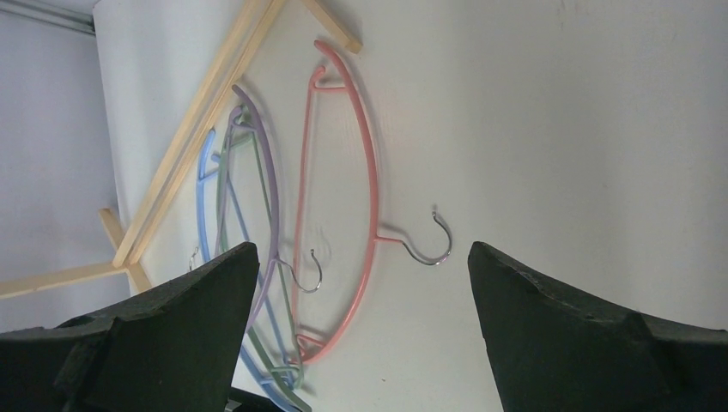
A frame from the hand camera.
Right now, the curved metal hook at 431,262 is 245 mm from the gripper tips.
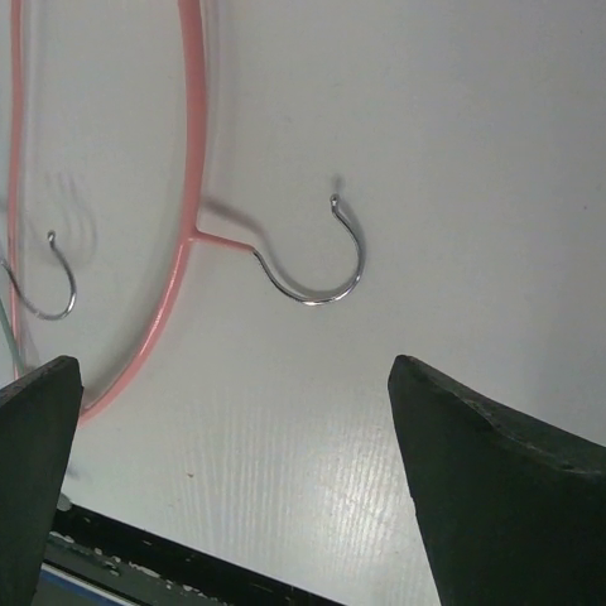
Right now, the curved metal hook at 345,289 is 119 mm from the gripper tips.
